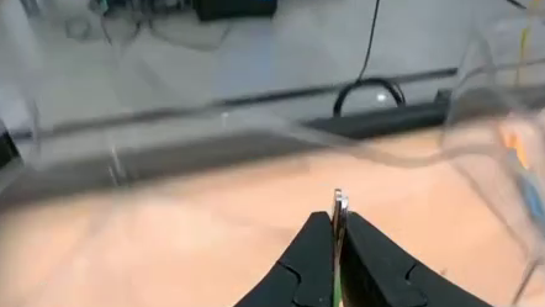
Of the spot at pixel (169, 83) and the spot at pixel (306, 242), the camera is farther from the spot at pixel (169, 83).
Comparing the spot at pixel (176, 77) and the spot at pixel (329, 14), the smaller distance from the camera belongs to the spot at pixel (176, 77).
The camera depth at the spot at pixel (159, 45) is 207 centimeters.
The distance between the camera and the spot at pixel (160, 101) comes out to 173 centimeters.
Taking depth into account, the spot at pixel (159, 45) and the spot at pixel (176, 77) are 32 centimeters apart.
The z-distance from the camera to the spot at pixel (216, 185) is 30 centimeters.
